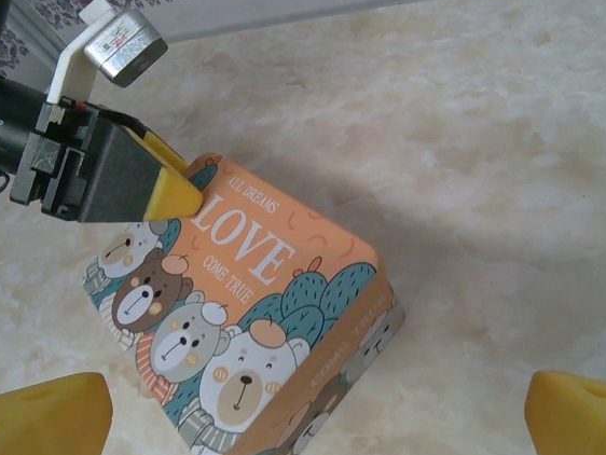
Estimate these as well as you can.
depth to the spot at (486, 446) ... 208 mm
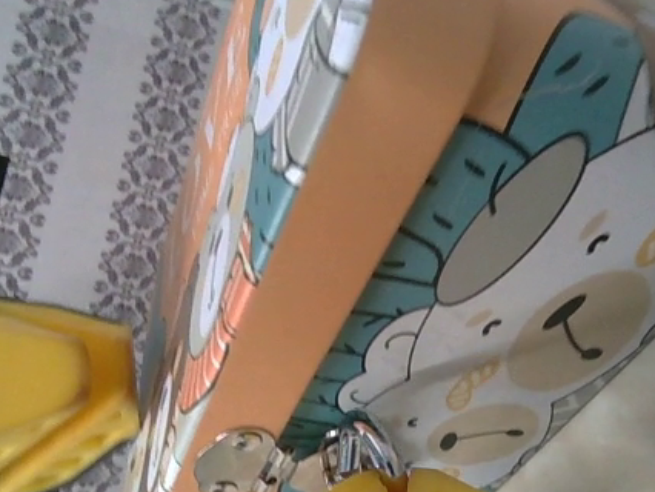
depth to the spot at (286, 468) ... 109 mm
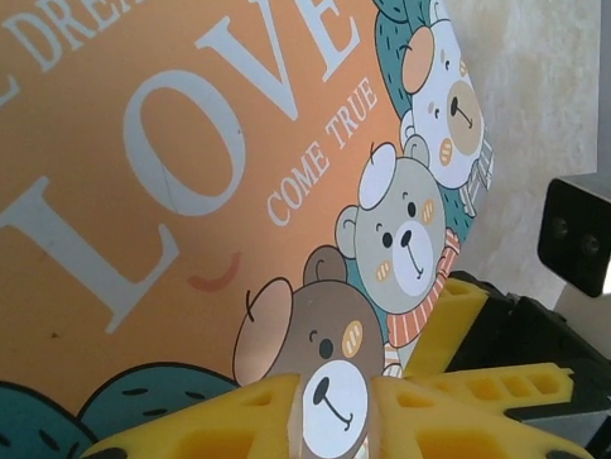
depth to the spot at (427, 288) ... 148 mm
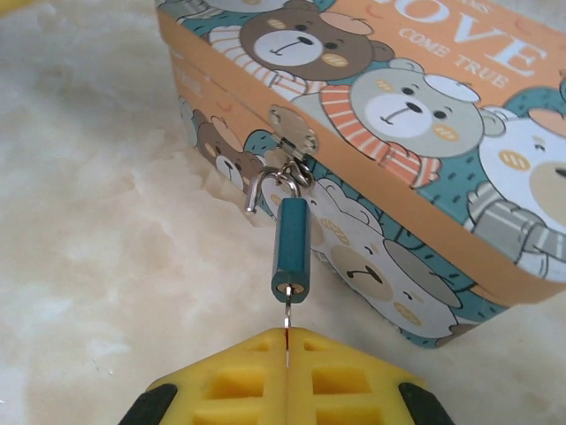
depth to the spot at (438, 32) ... 141 mm
